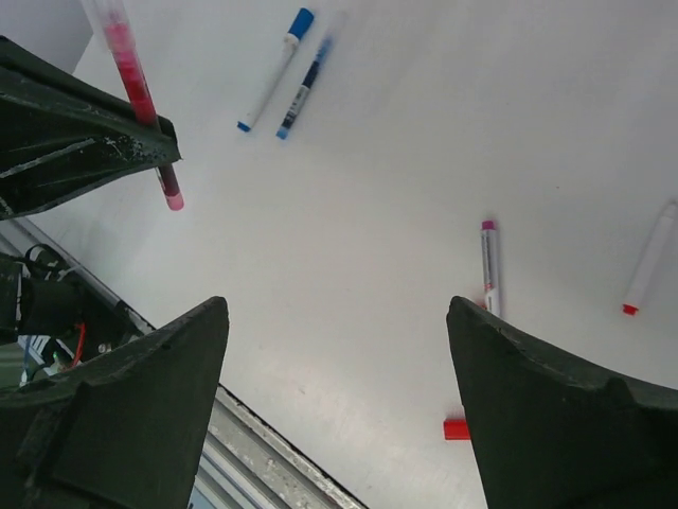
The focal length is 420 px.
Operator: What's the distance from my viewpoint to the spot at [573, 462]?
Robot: It's 6.9 centimeters away.
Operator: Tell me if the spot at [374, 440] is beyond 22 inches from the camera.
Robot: no
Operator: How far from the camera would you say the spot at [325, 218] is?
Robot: Its depth is about 39.0 centimeters.
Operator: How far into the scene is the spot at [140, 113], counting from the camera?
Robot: Looks like 19.8 centimeters.
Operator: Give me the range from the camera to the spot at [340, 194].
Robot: The depth is 38.9 centimeters.
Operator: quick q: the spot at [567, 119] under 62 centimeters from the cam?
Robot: yes
